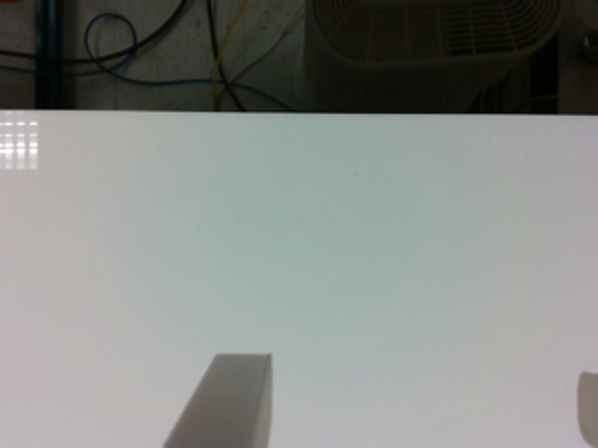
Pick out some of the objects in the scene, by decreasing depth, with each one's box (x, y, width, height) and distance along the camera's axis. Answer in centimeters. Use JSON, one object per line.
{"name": "black cable", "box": [0, 0, 189, 63], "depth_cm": 133.3}
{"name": "beige plastic air purifier", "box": [295, 0, 271, 114], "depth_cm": 87.8}

